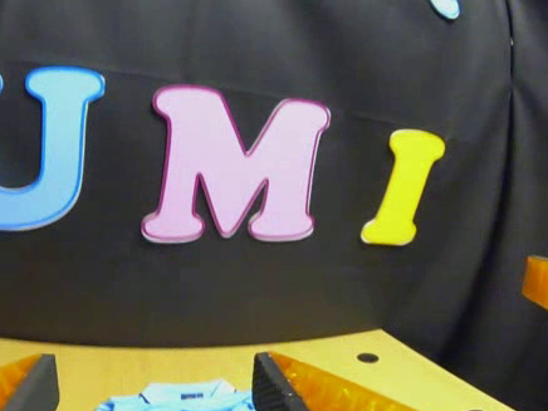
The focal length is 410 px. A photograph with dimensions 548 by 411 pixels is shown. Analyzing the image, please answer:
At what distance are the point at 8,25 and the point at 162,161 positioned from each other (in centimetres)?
38.6

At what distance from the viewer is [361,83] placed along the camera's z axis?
82.9 centimetres

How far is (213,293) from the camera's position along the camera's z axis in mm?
816

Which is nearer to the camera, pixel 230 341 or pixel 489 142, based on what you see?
pixel 230 341

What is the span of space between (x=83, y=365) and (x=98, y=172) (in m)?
0.45

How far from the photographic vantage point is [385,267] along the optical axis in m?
0.99

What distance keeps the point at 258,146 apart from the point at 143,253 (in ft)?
1.02

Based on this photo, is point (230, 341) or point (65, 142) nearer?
point (65, 142)

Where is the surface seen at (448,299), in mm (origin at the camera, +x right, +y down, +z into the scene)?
(558, 329, 1151)

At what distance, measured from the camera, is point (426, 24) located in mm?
882

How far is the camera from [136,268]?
72.9cm

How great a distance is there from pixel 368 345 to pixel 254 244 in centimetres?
49.1

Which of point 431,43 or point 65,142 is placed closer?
point 65,142

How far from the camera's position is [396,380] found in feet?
2.67

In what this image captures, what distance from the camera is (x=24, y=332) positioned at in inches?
27.65

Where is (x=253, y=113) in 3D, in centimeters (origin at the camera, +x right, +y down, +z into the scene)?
(-3.4, -19.1, 73.6)

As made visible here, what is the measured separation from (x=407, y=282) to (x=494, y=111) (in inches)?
23.65

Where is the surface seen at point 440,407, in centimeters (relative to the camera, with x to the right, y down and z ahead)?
(37.7, 46.6, 68.6)

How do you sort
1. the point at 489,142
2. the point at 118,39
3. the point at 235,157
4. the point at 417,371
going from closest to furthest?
the point at 118,39
the point at 235,157
the point at 417,371
the point at 489,142

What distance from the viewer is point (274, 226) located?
813mm

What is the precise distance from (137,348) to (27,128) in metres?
0.59

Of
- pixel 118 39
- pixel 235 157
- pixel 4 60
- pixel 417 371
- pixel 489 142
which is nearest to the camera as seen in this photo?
pixel 4 60

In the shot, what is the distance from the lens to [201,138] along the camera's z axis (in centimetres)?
69.9
